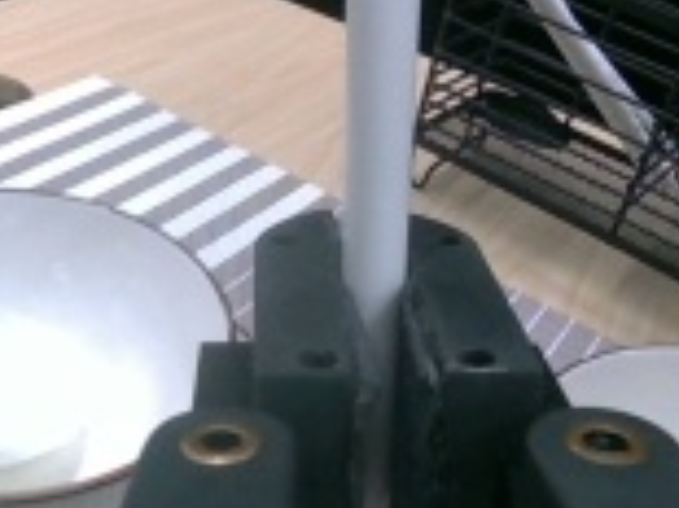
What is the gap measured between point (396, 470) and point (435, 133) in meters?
0.405

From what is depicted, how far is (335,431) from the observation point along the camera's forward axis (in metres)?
0.078

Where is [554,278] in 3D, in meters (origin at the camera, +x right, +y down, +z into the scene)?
(0.096, 0.011, 0.436)

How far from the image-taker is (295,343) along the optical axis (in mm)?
81

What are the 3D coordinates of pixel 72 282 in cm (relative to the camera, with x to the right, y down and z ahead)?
(-7.9, 0.8, 27.7)

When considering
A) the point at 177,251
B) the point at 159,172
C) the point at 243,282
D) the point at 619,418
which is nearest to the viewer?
the point at 619,418

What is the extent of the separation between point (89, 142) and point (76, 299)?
0.184 m

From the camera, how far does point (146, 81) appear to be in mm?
508

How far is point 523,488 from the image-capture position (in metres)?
0.073

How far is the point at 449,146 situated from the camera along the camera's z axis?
47.4cm

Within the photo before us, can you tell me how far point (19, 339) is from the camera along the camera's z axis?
0.272 metres

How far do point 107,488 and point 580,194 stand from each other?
1.041 ft

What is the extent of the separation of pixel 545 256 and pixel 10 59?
0.294 m

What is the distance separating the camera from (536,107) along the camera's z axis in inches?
19.31

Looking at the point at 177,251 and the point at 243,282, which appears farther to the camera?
the point at 243,282

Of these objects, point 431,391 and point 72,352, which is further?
point 72,352

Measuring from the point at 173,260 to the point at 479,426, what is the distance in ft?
0.655

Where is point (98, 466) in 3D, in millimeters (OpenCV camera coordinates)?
(-64, 56, 250)

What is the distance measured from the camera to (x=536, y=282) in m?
0.429

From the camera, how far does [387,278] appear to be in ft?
0.294

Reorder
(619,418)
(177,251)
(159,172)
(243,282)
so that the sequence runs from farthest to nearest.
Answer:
(159,172)
(243,282)
(177,251)
(619,418)

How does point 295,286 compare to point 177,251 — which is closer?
point 295,286

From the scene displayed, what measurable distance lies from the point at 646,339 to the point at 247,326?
0.172 metres
